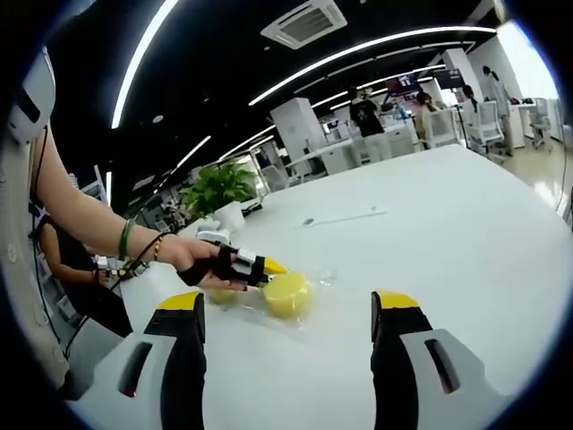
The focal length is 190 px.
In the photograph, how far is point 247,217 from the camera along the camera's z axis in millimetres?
1024

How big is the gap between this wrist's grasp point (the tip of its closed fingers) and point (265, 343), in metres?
0.18

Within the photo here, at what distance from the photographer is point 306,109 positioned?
212.58 inches

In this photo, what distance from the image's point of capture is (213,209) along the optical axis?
2.713 ft

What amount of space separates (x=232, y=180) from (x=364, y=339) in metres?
0.80

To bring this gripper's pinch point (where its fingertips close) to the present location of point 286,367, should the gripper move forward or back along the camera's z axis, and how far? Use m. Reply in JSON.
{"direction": "forward", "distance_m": 0.054}

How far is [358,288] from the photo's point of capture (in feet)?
0.88

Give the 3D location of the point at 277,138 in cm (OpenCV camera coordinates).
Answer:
(-34.0, -233.6, 572.6)

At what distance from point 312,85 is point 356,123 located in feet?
11.60

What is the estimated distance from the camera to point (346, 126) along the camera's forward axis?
516.4 centimetres

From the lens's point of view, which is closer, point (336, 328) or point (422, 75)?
point (336, 328)

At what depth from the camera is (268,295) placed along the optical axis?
11.61 inches

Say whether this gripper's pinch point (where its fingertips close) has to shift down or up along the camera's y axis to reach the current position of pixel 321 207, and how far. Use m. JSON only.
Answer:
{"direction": "up", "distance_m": 0.071}

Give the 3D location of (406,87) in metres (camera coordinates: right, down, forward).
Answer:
(1.973, -2.057, 2.155)

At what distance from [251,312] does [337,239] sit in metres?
0.25

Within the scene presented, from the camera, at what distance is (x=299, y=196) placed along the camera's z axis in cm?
96.2

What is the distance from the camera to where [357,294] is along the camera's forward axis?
256 mm

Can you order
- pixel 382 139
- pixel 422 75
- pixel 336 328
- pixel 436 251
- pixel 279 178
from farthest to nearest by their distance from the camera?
pixel 422 75 > pixel 279 178 > pixel 382 139 > pixel 436 251 > pixel 336 328

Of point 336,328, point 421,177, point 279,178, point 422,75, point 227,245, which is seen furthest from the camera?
point 422,75

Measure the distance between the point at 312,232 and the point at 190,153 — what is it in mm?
5780

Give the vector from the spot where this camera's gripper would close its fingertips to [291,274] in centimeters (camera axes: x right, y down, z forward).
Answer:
(-0.5, 5.5, 19.1)

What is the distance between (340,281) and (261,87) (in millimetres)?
4401

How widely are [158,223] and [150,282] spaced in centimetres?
583.3

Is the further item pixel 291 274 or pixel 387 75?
pixel 387 75

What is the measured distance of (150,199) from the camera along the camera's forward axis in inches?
204.71

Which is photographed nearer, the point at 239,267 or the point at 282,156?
the point at 239,267

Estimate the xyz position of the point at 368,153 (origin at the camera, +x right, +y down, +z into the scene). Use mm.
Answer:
(1218, -875, 2583)
